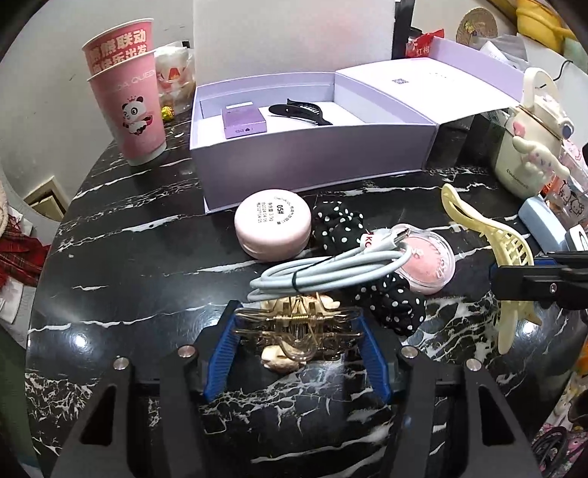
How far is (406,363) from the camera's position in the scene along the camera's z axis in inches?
2.61

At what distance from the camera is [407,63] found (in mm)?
278

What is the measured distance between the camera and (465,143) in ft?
0.918

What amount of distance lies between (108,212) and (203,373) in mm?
209

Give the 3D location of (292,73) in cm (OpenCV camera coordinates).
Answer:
(-0.2, -25.2, 29.0)

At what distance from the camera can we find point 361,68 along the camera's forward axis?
290 millimetres

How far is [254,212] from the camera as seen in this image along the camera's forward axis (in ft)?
0.471

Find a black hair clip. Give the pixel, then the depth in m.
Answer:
(300,112), 0.271 m

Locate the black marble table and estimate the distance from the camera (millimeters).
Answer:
[145,255], 148 millimeters

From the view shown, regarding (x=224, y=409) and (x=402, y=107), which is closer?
(x=224, y=409)

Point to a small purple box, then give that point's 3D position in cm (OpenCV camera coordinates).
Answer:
(243, 121), at (-5.8, -13.8, 24.4)

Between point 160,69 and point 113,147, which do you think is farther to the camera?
point 113,147

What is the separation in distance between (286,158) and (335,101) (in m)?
0.256

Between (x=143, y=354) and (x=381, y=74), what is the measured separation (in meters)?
0.412

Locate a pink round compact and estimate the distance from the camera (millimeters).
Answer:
[273, 224], 137 millimeters

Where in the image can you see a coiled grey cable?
(327, 274)

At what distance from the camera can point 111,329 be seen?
110 mm

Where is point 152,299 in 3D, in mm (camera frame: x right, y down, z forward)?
(-92, 38, 126)

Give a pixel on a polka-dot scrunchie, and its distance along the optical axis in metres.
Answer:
(391,297), 0.110 metres

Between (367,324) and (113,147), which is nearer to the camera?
(367,324)

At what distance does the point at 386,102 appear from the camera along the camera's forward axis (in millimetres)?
231

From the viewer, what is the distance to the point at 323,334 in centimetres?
9.8

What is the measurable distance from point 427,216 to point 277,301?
150 mm
